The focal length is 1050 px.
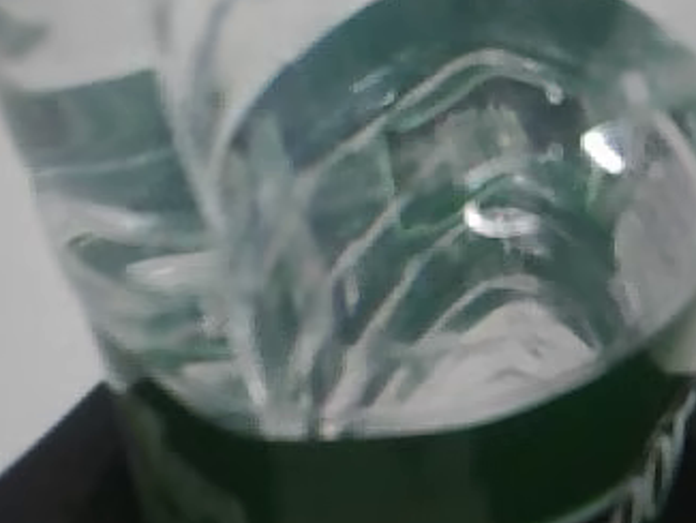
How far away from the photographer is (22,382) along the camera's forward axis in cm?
36.3

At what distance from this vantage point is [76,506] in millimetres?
87

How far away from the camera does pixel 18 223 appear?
349 mm

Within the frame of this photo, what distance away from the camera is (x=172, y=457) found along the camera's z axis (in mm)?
107

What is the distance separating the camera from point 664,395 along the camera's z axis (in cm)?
10.7

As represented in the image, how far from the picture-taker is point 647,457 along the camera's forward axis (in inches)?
4.17

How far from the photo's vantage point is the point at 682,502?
98mm

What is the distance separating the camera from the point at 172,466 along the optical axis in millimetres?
106
